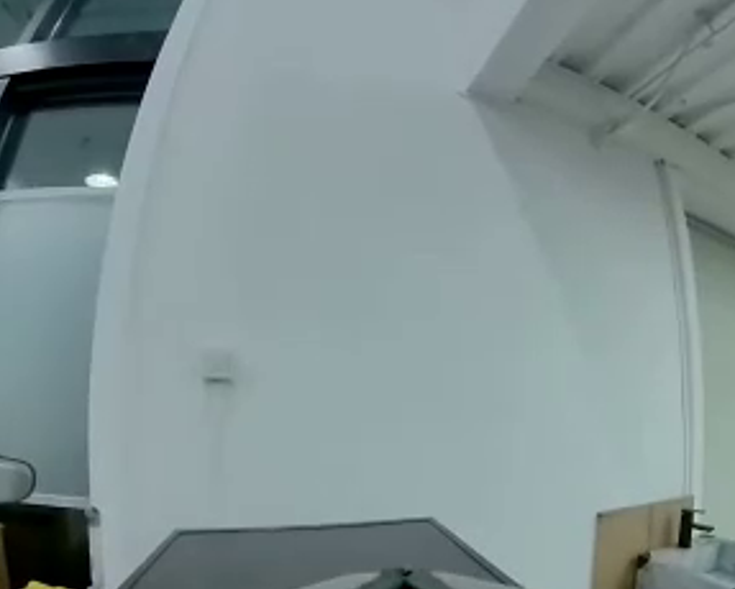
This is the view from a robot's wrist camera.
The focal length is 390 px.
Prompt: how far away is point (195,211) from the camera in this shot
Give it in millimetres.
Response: 1169 mm.

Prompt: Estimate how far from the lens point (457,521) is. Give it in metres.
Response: 1.053 m.

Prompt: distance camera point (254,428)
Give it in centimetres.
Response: 102.8 cm.

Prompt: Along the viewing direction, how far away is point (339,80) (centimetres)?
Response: 140.8 cm.

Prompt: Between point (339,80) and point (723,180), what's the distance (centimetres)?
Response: 215.7 cm.

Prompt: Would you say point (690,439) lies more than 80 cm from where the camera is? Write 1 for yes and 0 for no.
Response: 1

